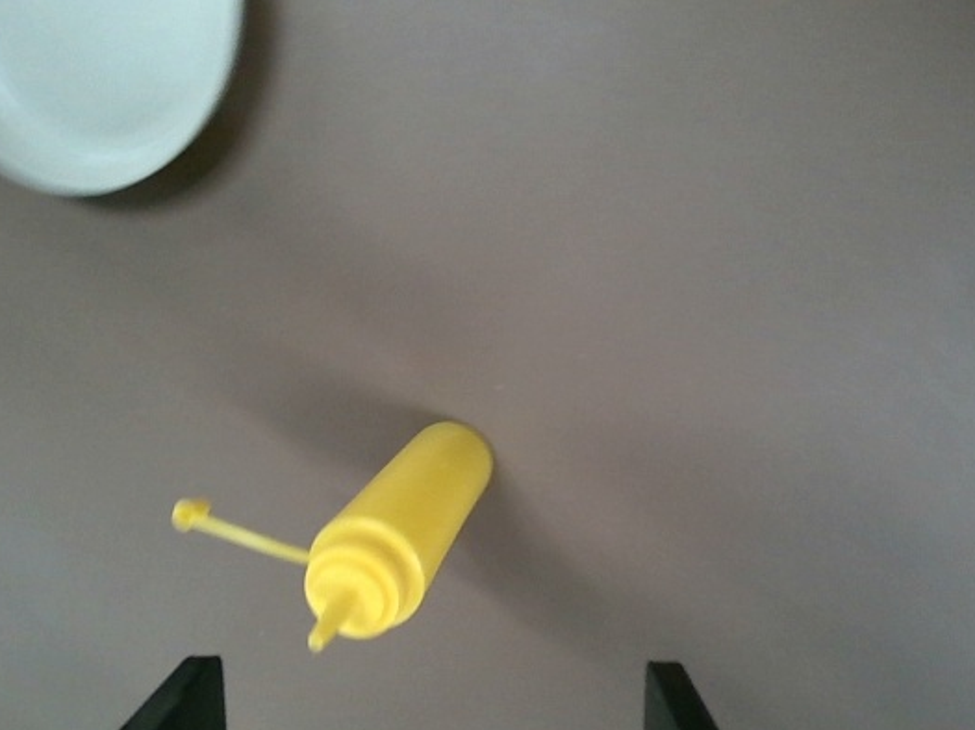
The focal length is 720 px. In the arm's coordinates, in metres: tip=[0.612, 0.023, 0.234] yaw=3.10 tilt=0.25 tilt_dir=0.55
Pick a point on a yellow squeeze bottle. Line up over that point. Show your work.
Yellow squeeze bottle: at (399, 523)
Where the gripper would land: (551, 421)
Gap right in the picture ≈ -0.044 m
Gap up in the picture ≈ -0.009 m
Picture right, in the arm's axes = (cos(yaw), sin(yaw)) = (cos(3.10), sin(3.10)) = (-0.999, 0.042)
Picture up, in the arm's axes = (-sin(yaw), cos(yaw)) = (-0.042, -0.999)
Move = gap right × picture right + gap up × picture up = -0.044 × (-0.999, 0.042) + (-0.009) × (-0.042, -0.999) = (0.044, 0.007) m
Goal = tip + move = (0.612, 0.023) + (0.044, 0.007) = (0.656, 0.030) m
Length of the move = √(0.044² + 0.007²) = 0.045 m
Lined up already (within 0.02 m)? 0.045 ≥ 0.02, so no
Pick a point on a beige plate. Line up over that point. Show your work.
Beige plate: at (67, 62)
Where the gripper would land: (551, 421)
Gap right in the picture ≈ -0.264 m
Gap up in the picture ≈ 0.192 m
Picture right, in the arm's axes = (cos(yaw), sin(yaw)) = (cos(3.10), sin(3.10)) = (-0.999, 0.042)
Picture up, in the arm's axes = (-sin(yaw), cos(yaw)) = (-0.042, -0.999)
Move = gap right × picture right + gap up × picture up = -0.264 × (-0.999, 0.042) + 0.192 × (-0.042, -0.999) = (0.256, -0.203) m
Goal = tip + move = (0.612, 0.023) + (0.256, -0.203) = (0.868, -0.180) m
Length of the move = √(0.256² + (-0.203)²) = 0.327 m
Lined up already (within 0.02 m)? 0.327 ≥ 0.02, so no
